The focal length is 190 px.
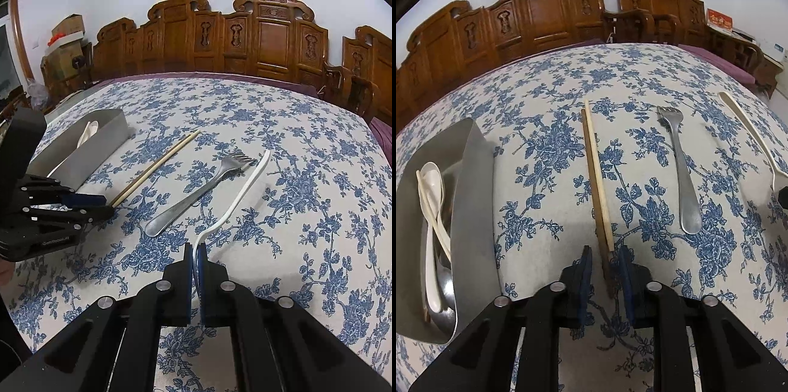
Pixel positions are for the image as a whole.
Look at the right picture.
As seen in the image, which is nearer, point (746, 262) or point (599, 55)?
point (746, 262)

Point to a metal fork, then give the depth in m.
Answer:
(682, 168), 0.160 m

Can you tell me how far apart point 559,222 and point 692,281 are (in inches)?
4.39

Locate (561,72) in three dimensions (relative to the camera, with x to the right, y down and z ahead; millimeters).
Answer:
(-66, -248, 310)

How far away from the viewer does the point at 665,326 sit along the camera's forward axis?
0.050 m

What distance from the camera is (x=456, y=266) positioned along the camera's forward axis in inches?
3.14

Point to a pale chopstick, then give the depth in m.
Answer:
[599,181], 0.157 m

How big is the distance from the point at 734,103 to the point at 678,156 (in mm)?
84

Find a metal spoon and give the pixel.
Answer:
(445,289)

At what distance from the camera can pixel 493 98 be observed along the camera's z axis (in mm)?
289

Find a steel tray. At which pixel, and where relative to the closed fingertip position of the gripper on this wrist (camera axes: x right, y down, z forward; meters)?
(479, 187), offset (-0.108, -0.050, 0.014)

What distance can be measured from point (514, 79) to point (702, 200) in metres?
0.419

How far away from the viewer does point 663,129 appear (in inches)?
7.59

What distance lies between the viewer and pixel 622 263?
3.98 inches

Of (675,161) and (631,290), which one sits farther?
(675,161)

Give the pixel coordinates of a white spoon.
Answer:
(433, 181)

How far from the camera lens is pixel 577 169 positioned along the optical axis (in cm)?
17.1

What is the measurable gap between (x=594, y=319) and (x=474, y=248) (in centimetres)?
9.6

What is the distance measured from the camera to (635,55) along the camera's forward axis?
356mm

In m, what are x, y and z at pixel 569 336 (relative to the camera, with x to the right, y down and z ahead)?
(-0.018, 0.095, 0.099)

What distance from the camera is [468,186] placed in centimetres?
12.1

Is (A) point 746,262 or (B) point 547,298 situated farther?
(A) point 746,262
